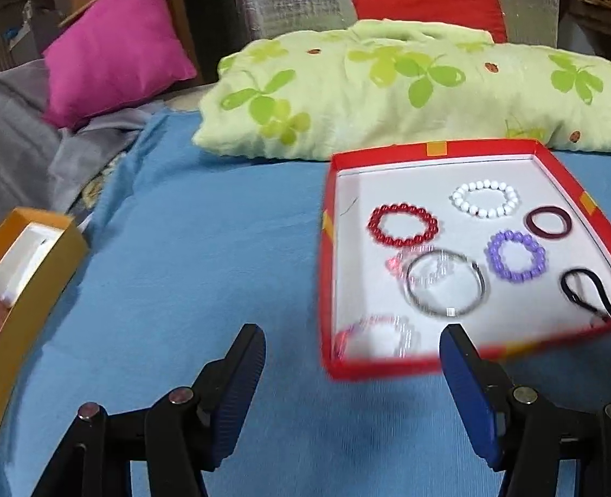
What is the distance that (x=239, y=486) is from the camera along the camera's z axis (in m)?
0.172

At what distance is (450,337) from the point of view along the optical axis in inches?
3.92

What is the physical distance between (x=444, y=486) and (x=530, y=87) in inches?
16.98

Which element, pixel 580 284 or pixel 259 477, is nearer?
pixel 259 477

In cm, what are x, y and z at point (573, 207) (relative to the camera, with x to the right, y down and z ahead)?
(27.8, -4.3, 26.3)

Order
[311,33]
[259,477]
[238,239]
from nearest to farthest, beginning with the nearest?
[259,477] < [238,239] < [311,33]

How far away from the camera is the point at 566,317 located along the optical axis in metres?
0.190

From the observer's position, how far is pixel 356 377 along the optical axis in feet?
0.666

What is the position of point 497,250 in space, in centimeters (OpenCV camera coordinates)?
(16.2, 0.2, 24.7)

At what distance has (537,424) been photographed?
0.055m

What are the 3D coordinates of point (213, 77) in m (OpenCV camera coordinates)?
(-0.291, -0.507, 0.880)

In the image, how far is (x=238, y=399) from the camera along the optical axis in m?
0.087

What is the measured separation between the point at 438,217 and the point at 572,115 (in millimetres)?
254

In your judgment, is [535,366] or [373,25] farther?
[373,25]

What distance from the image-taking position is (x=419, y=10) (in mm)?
675

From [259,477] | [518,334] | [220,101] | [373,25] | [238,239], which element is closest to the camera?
[259,477]

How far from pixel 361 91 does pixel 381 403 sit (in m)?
0.343

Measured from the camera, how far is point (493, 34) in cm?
63.8

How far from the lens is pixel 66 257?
378mm

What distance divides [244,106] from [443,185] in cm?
27.6

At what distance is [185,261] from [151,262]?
0.168ft

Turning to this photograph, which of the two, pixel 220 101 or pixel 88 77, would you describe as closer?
pixel 220 101

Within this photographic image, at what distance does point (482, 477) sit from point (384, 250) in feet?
0.657
